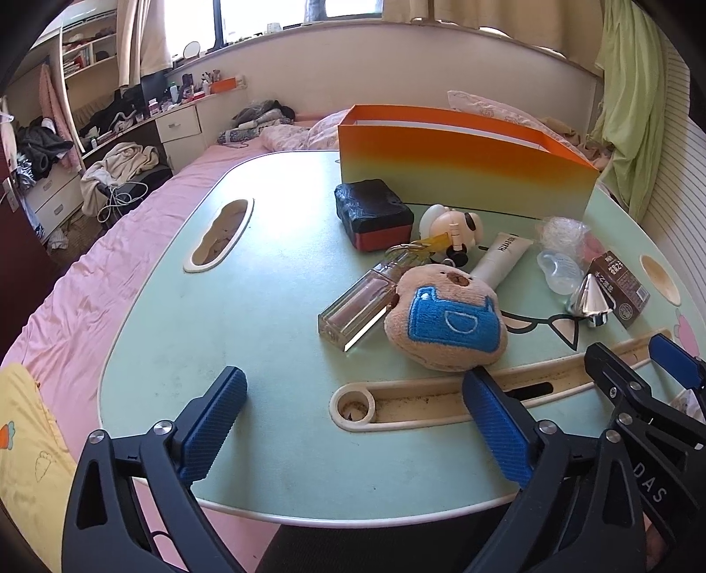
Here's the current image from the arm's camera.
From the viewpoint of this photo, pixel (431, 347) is 10cm away.
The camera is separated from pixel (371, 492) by 8cm.
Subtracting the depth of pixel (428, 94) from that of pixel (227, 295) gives -84cm.
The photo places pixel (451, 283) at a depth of 11cm.
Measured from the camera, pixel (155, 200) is 80cm away.
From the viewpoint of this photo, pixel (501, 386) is 11cm away.
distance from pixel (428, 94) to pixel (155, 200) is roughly 129cm
